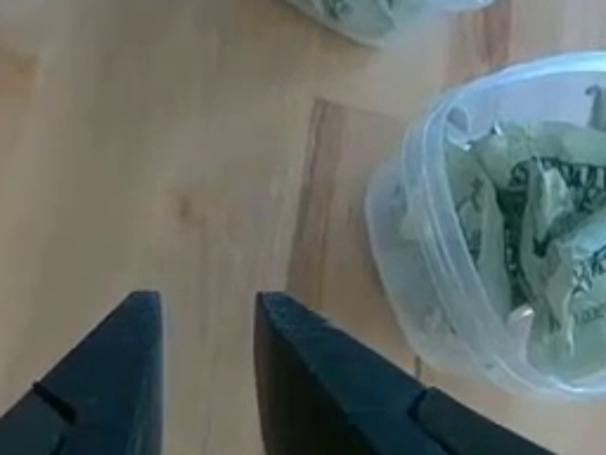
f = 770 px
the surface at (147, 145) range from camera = 228 millimeters
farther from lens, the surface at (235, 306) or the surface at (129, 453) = The surface at (235, 306)
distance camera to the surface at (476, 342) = 192 millimeters
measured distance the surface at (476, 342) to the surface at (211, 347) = 72 millimeters
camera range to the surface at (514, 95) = 214 millimeters
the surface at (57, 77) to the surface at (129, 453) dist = 182 millimeters
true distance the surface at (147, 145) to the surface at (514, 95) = 102 millimeters
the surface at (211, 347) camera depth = 221 millimeters
